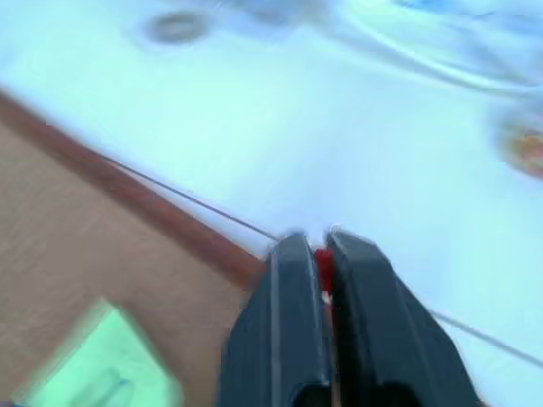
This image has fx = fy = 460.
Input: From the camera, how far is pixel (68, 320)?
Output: 20.2 cm
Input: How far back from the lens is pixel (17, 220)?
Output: 23.8 cm
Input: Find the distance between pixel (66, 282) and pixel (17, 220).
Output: 5.1 cm
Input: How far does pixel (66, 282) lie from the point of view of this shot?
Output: 21.5 cm
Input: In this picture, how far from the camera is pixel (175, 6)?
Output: 42.5 cm
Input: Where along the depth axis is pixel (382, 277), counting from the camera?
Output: 7.5 cm
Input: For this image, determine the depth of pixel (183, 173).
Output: 27.7 cm
